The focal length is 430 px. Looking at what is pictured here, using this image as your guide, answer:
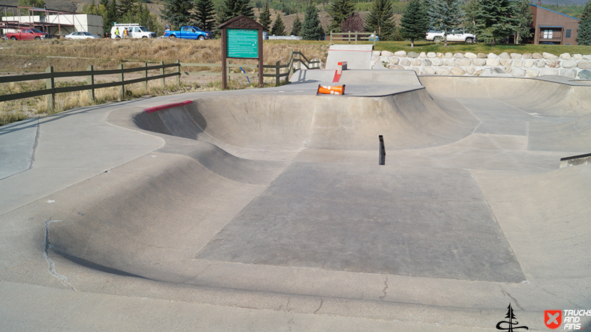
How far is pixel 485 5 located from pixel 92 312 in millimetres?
42279

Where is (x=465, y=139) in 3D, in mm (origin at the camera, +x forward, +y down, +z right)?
(14435, -877, 5660)

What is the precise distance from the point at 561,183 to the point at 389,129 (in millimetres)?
7581

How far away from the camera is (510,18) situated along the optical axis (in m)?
37.5

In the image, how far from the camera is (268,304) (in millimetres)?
3545

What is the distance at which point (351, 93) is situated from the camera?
16.7 meters

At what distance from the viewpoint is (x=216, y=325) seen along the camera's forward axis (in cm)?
325

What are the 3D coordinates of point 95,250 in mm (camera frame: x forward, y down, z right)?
(4758, 928, -2196)

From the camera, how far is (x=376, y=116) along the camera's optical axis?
1466cm

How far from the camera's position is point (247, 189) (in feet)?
26.9

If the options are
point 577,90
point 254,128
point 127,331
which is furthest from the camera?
point 577,90

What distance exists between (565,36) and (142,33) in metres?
66.4

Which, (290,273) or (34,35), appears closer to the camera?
(290,273)

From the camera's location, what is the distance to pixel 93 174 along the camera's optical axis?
6363mm

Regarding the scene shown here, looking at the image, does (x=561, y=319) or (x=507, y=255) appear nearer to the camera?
(x=561, y=319)

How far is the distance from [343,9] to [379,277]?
62.0 metres

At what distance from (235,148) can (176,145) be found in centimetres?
446

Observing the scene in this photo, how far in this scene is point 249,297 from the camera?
364 centimetres

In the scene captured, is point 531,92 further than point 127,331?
Yes

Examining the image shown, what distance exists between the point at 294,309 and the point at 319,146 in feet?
34.1

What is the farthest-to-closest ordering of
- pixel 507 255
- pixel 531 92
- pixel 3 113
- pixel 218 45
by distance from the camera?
pixel 218 45
pixel 531 92
pixel 3 113
pixel 507 255

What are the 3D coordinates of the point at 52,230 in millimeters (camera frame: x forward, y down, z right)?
(4659, 694, -2612)

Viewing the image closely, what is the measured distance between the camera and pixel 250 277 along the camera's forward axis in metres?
4.68
